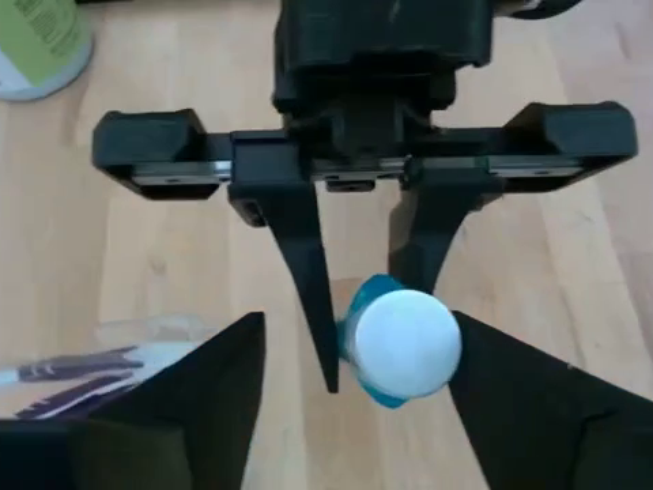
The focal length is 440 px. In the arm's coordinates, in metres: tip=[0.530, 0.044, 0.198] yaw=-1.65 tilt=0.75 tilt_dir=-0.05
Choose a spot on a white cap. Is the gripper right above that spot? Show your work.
White cap: at (404, 340)
Spot straight below the gripper: (350, 325)
Offset right in the picture ≈ 0.010 m
Offset up in the picture ≈ -0.007 m
Picture right, in the arm's axes = (cos(yaw), sin(yaw)) = (cos(-1.65), sin(-1.65)) = (-0.079, -0.997)
Picture up, in the arm's axes = (-sin(yaw), cos(yaw)) = (0.997, -0.079)
Move = offset right · picture right + offset up · picture up = 0.010 · (-0.079, -0.997) + (-0.007) · (0.997, -0.079) = (-0.008, -0.009) m
Target = tip + move = (0.530, 0.044) + (-0.008, -0.009) = (0.522, 0.035) m
Length of the move = √((-0.008)² + (-0.009)²) = 0.012 m
Lined up (within 0.02 m)? 0.012 < 0.02, so yes
